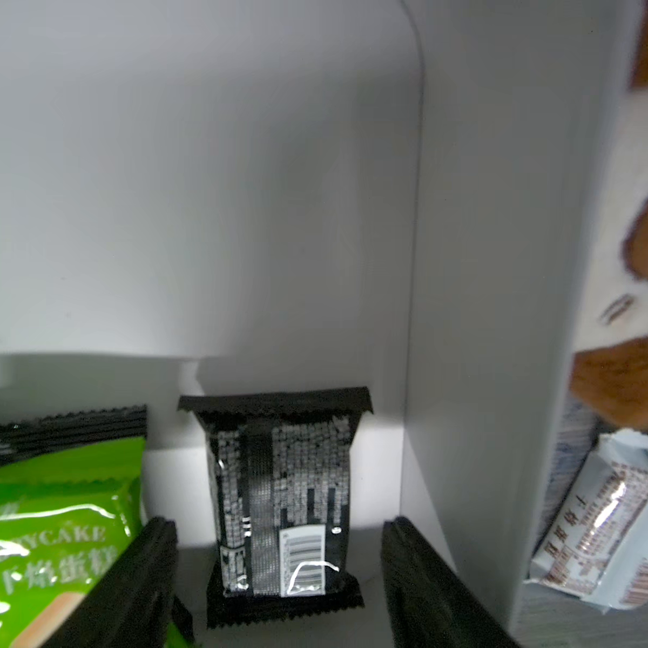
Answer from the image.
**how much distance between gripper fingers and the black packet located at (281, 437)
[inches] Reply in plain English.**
Straight-line range from the fingertips to the black packet located at (281, 437): 0.9 in.

